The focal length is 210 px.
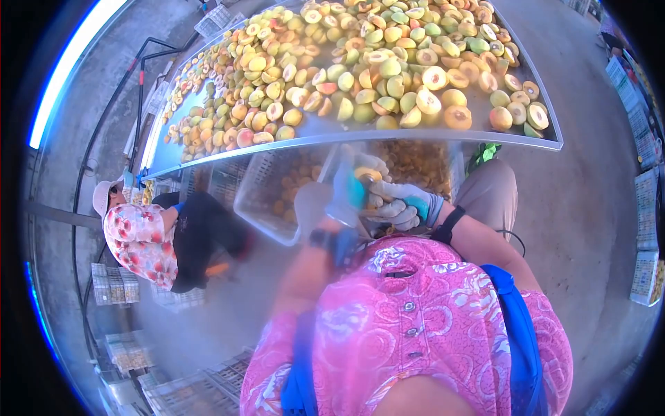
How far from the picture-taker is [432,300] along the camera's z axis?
0.227 meters

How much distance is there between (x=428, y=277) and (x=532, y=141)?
422mm

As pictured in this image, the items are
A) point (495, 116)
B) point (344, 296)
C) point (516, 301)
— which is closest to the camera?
point (516, 301)

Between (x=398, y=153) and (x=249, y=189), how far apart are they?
0.617 metres

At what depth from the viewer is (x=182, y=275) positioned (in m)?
0.818

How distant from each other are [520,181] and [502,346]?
2.671ft

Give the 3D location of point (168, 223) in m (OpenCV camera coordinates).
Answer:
(-0.821, 0.052, 0.696)

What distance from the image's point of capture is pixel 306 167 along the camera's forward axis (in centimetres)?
93.4

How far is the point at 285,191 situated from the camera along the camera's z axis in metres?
0.999

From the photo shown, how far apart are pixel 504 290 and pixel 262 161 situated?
0.899 metres

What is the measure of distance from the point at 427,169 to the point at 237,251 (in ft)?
3.531

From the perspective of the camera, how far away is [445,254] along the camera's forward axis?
33.5 cm

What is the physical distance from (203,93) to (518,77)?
1.496 m

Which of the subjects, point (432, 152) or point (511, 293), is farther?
point (432, 152)

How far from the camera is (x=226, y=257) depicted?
1111 mm

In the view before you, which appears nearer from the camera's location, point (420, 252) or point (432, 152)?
point (420, 252)

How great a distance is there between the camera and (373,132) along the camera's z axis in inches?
17.74

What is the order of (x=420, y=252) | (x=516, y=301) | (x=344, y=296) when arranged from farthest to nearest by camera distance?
(x=420, y=252)
(x=344, y=296)
(x=516, y=301)

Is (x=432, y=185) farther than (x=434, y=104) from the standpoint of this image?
Yes

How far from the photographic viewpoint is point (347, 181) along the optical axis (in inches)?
15.39

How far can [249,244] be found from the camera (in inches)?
43.22

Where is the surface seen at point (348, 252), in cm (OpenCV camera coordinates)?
(-0.4, 6.9, 36.5)

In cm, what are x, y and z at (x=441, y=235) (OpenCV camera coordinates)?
(17.6, 4.4, 38.3)
